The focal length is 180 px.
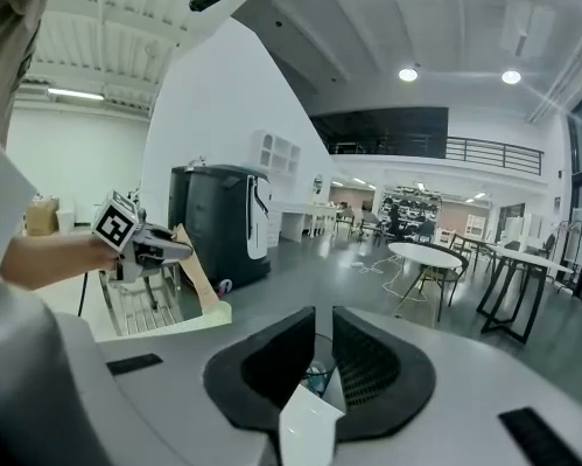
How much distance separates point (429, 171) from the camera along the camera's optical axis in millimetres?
4148

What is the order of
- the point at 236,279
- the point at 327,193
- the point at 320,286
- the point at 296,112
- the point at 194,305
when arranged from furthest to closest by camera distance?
the point at 327,193
the point at 296,112
the point at 320,286
the point at 236,279
the point at 194,305

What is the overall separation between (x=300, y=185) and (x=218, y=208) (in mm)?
2710

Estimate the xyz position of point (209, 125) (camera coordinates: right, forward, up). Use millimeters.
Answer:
(-1171, 2128, 1427)

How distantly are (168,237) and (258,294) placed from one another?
1347 mm

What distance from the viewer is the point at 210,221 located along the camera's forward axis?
136.5 cm

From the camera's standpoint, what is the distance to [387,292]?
5.797 feet

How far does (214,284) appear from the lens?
1452 millimetres

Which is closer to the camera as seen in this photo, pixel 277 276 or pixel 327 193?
pixel 277 276

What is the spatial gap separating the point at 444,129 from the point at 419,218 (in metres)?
3.359

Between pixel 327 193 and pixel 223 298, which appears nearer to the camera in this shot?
pixel 223 298

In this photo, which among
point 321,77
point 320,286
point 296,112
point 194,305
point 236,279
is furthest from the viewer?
point 321,77

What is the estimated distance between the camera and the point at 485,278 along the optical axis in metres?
2.041

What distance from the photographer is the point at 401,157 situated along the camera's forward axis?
4635 millimetres

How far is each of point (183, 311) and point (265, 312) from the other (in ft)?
2.058

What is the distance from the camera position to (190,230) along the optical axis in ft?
4.961

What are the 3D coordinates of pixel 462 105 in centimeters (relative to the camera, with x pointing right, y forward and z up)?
(528.2, 308.8, 408.1)

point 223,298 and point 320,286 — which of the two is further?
point 320,286

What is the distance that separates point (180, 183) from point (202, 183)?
1.558ft

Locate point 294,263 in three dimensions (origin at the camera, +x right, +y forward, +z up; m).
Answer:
(0.044, 2.451, -0.422)

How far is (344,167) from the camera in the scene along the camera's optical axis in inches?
250.64

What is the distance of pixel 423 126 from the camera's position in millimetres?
4436

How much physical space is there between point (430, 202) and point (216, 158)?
578.1 centimetres
